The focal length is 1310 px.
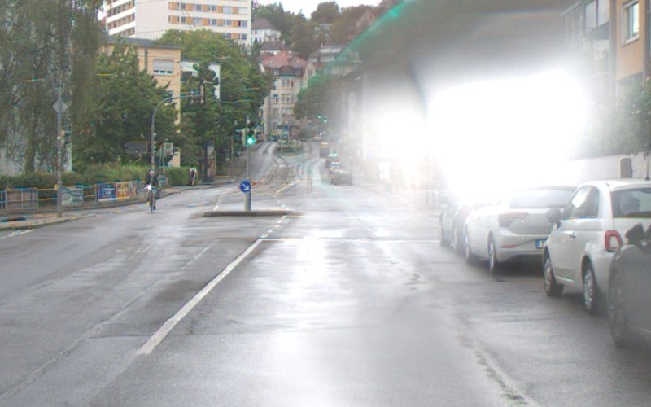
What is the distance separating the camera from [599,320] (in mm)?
15103

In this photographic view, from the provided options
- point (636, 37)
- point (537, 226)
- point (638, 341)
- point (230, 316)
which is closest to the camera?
point (638, 341)

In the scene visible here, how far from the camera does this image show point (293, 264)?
80.0 feet

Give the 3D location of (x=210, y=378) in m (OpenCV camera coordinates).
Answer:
(-0.95, 1.37, 10.87)

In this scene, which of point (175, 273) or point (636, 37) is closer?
point (175, 273)

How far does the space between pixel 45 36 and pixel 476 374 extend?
60.3 m

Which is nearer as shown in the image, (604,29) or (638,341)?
(638,341)

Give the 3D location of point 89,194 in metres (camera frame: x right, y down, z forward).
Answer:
(-12.85, -0.43, 71.38)

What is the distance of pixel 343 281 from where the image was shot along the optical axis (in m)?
20.3

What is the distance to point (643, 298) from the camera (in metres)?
11.2

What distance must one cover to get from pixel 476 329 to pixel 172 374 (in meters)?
4.56

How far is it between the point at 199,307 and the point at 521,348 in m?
5.13

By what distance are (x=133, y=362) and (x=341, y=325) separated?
3.39 m

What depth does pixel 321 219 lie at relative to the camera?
44864mm

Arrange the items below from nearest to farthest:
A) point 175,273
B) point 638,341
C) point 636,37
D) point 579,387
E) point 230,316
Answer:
point 579,387, point 638,341, point 230,316, point 175,273, point 636,37

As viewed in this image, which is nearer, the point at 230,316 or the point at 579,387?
the point at 579,387

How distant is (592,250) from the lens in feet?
50.2

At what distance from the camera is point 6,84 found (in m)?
68.4

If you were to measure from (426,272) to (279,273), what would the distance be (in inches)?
97.8

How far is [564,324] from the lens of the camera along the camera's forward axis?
48.6 feet

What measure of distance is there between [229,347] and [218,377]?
6.42 ft

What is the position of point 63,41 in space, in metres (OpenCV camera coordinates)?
(-13.92, -8.19, 69.49)

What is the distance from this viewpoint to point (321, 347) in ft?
42.1
